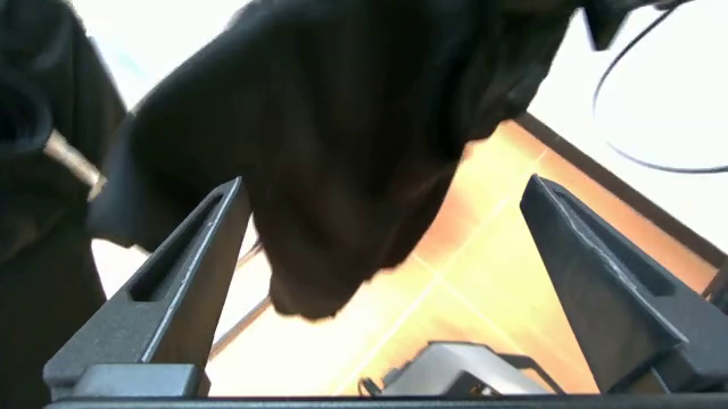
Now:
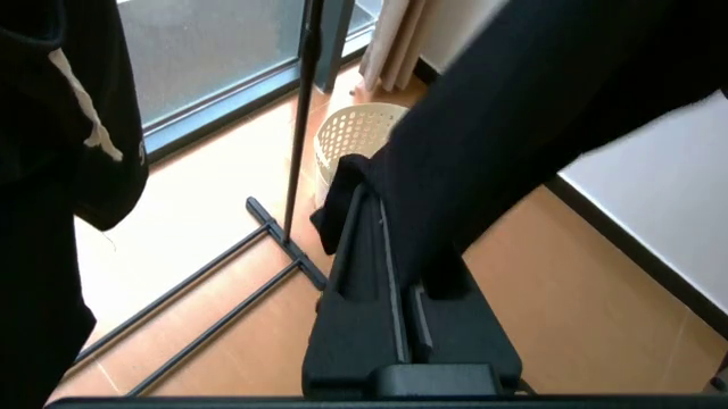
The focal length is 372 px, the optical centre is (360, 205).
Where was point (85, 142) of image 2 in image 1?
[90, 192]
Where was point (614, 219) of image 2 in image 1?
[640, 189]
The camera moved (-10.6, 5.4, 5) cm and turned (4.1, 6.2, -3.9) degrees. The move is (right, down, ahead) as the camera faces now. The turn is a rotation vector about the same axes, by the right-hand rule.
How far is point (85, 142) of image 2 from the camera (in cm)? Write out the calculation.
Match in image 1: (90, 192)
Lens distortion: small
Corrected for the turn = (90, 192) rotated by (-4.1, -6.2, 3.9) degrees = (24, 197)
Disparity in x = 24 − 85 = -61 px
Pixels from centre = 24 − 360 = -336 px
Depth = (focal length × move right − pixels from centre × move ahead) / disparity = (372 × (-10.6) − (-336) × 5) / (-61) = (-3943.2 − (-1680)) / (-61) = -2263.2 / (-61) = 37.1 cm
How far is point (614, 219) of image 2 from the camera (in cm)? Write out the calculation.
Match in image 1: (640, 189)
Lens distortion: small
Corrected for the turn = (640, 189) rotated by (-4.1, -6.2, 3.9) degrees = (581, 232)
Disparity in x = 581 − 614 = -33 px
Pixels from centre = 581 − 360 = 221 px
Depth = (focal length × move right − pixels from centre × move ahead) / disparity = (372 × (-10.6) − 221 × 5) / (-33) = (-3943.2 − 1105) / (-33) = -5048.2 / (-33) = 153.0 cm
